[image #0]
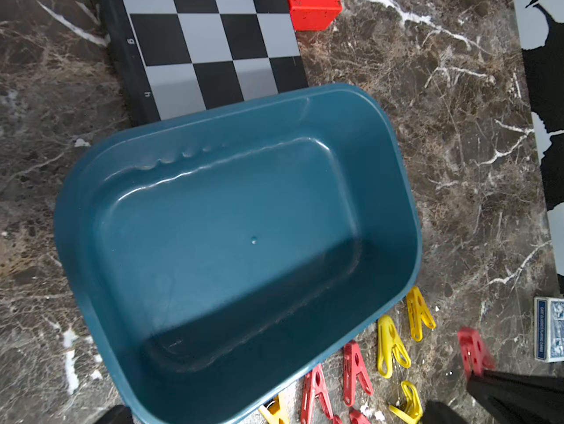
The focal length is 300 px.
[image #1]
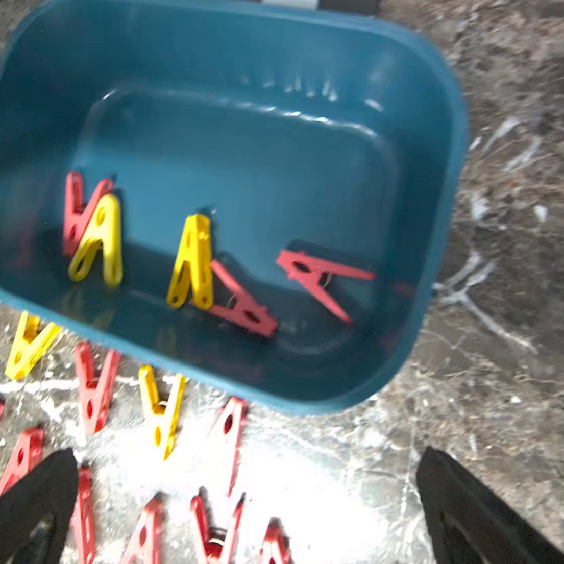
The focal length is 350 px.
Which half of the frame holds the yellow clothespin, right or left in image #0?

right

